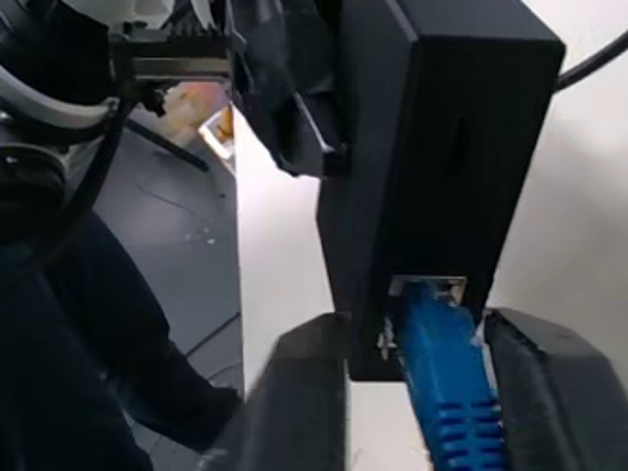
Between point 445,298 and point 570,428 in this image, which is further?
point 445,298

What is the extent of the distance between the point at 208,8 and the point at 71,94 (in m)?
0.124

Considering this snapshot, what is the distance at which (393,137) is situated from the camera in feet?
0.302

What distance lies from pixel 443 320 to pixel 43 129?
0.783 ft

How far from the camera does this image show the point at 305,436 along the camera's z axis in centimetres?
7.0

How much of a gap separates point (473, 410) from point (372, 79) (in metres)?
0.046

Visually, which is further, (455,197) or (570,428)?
(455,197)

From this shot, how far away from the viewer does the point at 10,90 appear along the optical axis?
0.281 metres

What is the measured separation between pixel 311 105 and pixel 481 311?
0.040 metres

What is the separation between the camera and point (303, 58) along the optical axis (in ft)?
0.393

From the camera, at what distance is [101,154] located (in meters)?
0.312

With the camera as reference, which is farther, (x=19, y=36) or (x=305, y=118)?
(x=19, y=36)

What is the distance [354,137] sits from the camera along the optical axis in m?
0.109

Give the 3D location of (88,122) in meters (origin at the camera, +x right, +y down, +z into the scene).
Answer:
(-0.088, -0.044, 0.297)

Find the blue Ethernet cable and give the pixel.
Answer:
(453, 410)

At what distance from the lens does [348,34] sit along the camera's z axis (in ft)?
0.366

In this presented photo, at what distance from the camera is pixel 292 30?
125 mm

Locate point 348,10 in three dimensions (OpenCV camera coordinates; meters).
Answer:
(0.005, -0.034, 0.112)
